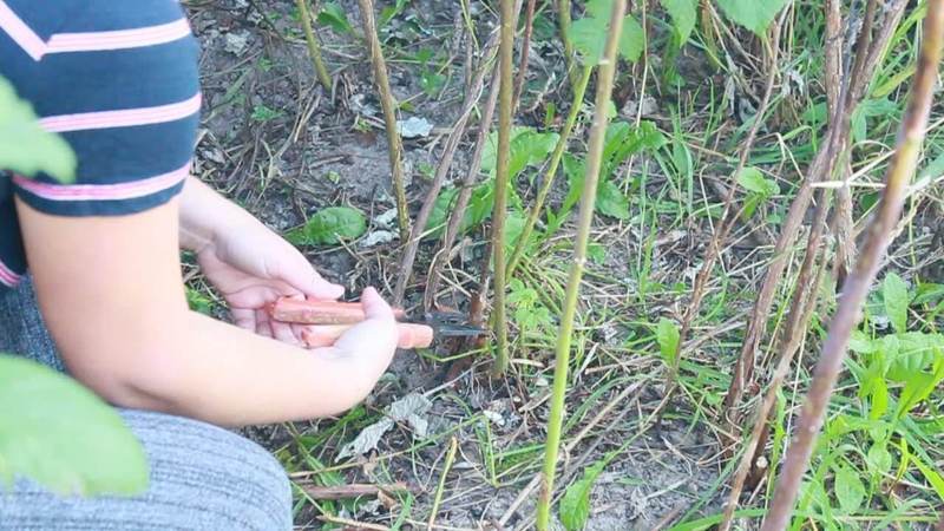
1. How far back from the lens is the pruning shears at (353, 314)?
1.65 m
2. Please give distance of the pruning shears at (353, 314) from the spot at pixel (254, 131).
0.62 m
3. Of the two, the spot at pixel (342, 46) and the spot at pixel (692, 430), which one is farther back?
The spot at pixel (342, 46)
